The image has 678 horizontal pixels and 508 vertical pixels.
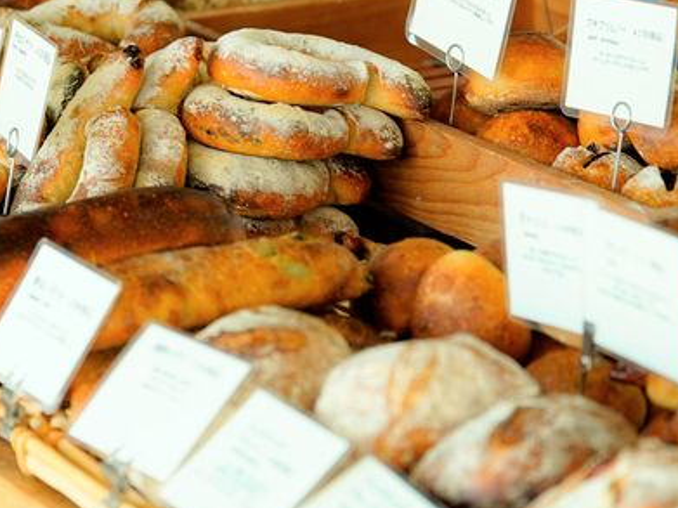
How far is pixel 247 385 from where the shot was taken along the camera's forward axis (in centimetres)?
139

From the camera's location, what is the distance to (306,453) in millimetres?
1291

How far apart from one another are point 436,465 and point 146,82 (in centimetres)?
68

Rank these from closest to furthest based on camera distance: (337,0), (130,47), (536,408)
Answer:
1. (536,408)
2. (130,47)
3. (337,0)

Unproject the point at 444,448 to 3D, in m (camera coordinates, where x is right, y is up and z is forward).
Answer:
(0.07, -0.14, 1.31)

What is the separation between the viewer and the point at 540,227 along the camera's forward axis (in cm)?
145

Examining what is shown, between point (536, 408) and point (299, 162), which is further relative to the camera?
point (299, 162)

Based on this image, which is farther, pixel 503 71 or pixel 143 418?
pixel 503 71

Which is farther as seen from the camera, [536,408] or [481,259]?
[481,259]

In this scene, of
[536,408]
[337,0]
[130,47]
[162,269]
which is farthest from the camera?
[337,0]

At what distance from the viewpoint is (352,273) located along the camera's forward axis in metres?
1.62

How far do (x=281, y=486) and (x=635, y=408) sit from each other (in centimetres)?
32

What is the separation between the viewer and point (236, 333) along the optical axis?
145 cm

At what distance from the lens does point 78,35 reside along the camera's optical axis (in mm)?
2034

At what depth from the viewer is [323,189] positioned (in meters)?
1.82

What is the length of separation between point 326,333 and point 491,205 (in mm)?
392

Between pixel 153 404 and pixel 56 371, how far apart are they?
12cm

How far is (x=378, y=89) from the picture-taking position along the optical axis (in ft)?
6.17

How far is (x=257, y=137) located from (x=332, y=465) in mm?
557

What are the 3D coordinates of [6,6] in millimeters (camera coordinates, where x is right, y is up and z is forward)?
(-441, 328, 2369)

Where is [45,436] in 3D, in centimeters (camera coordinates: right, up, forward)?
(-24, -15, 149)

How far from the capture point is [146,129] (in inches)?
69.7

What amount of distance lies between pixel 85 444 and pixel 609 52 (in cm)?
64
